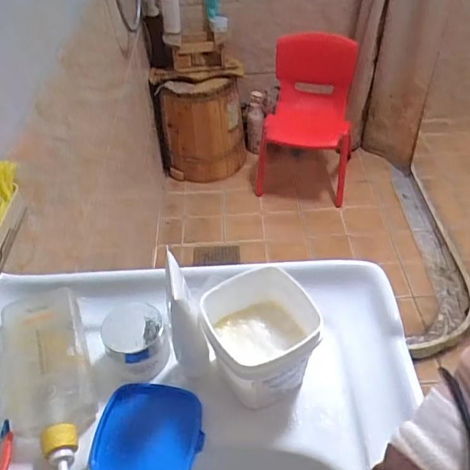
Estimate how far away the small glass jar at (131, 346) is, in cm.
51.0
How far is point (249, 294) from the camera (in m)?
0.42
